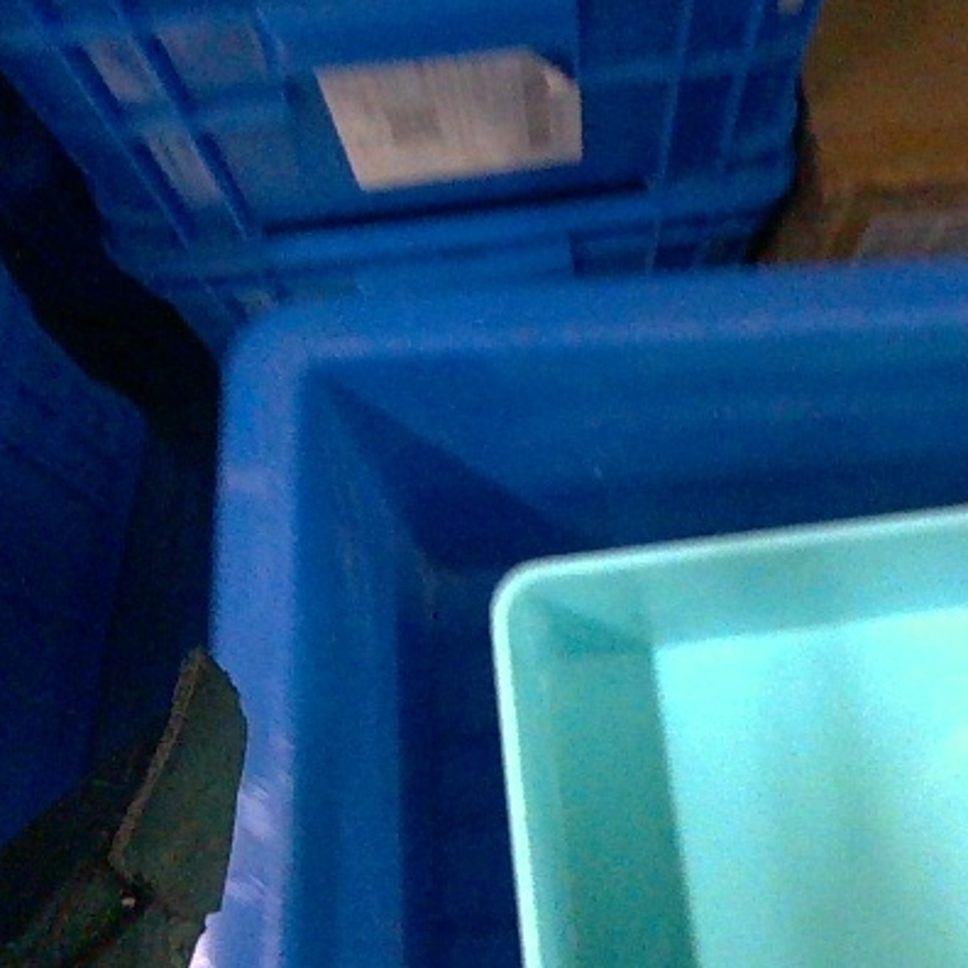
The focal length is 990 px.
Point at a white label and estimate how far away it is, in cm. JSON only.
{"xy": [470, 116], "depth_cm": 38.7}
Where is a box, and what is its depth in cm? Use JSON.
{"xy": [798, 817], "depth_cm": 34.2}
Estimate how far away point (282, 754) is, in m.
0.192
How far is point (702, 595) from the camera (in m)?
0.303
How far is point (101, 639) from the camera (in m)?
0.536
